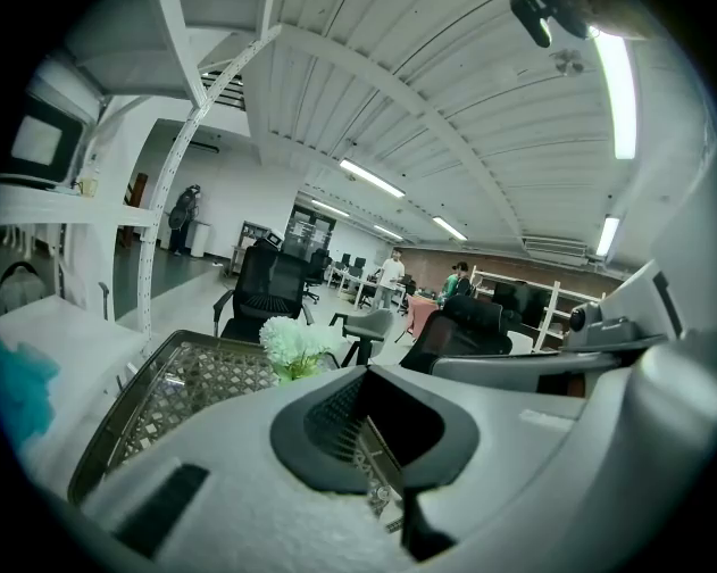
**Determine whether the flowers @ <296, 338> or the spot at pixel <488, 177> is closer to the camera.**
flowers @ <296, 338>

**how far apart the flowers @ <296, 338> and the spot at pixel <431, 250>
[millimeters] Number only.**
5623

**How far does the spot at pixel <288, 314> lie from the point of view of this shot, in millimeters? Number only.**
1208

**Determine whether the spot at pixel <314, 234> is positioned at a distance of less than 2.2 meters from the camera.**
no

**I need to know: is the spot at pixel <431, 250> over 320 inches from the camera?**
no

